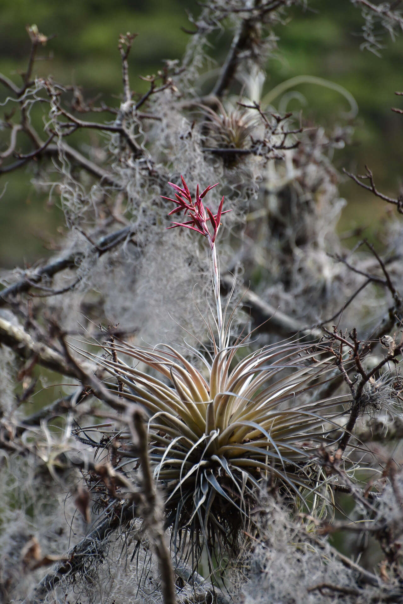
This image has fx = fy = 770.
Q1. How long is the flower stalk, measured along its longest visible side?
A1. 224 millimetres

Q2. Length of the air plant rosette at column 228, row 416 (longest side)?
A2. 442 millimetres

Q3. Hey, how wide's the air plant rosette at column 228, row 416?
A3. 278 millimetres

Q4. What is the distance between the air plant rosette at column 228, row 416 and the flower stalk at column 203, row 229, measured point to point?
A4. 238 millimetres

